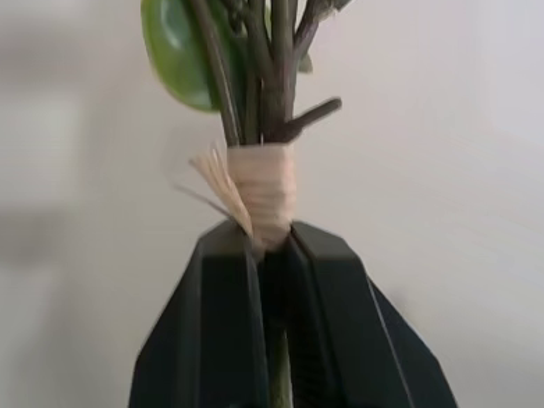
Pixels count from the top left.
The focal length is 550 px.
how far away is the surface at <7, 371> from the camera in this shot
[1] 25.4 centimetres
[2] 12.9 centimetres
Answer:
2
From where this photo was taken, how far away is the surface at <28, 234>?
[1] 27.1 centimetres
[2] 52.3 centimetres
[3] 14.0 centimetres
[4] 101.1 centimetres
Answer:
3
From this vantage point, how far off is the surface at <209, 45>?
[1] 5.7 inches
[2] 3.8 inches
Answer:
2
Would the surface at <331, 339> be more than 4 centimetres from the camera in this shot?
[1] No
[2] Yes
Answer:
2
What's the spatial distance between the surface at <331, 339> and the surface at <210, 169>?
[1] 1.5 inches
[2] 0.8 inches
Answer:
1
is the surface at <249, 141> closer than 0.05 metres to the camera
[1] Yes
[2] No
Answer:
2
